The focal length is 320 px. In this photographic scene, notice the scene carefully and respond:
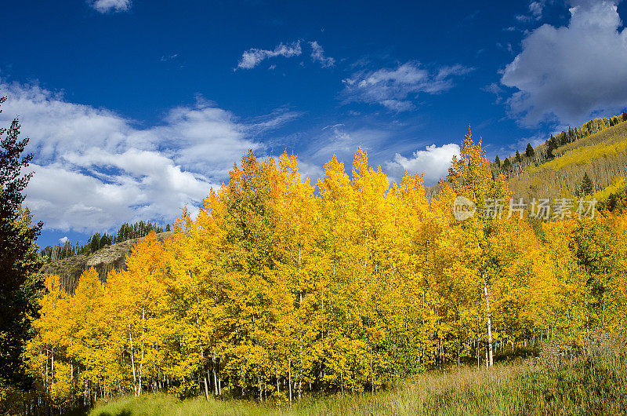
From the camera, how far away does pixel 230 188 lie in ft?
64.9

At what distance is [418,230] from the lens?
2267 cm

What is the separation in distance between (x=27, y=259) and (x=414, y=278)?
27.0 m

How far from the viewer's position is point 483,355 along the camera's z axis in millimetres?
26547

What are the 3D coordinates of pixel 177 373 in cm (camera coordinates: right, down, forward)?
(-868, 1053, 2012)

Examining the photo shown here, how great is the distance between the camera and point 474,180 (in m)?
18.8

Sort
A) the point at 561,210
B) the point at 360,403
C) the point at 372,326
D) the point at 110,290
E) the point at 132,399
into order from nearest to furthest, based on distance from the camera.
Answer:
the point at 360,403
the point at 372,326
the point at 132,399
the point at 110,290
the point at 561,210

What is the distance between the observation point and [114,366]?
2866 cm

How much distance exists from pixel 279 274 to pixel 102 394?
139 ft

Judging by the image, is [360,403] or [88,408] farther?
[88,408]

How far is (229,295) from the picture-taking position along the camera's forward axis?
1741 cm

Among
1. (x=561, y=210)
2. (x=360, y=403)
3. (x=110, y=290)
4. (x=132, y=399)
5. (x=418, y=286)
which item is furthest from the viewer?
(x=561, y=210)

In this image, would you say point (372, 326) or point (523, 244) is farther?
point (523, 244)

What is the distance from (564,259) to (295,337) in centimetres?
2875

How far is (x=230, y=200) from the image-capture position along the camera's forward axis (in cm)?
1923

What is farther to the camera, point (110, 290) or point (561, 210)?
point (561, 210)

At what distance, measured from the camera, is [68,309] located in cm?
3259

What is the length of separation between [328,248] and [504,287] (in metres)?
9.91

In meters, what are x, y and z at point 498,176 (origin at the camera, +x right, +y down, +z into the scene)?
(10.84, -1.81, 18.44)

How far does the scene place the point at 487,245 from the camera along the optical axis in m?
17.5

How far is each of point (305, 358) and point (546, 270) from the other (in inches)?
997

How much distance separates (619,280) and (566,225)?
65.8 ft

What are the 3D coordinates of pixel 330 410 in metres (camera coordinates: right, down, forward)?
(0.73, 8.83, 13.75)
